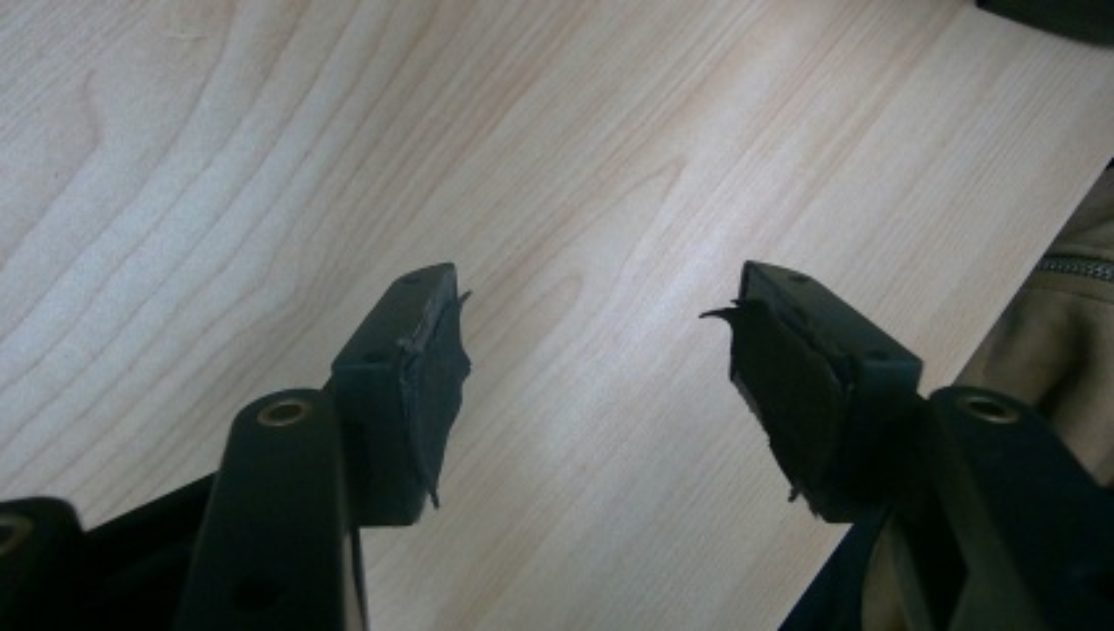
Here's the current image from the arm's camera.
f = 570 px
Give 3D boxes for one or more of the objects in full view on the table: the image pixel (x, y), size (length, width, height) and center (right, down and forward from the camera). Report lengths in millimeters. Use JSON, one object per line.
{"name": "black plastic object", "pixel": [831, 390], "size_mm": [45, 12, 94], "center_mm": [42, 12, 132]}

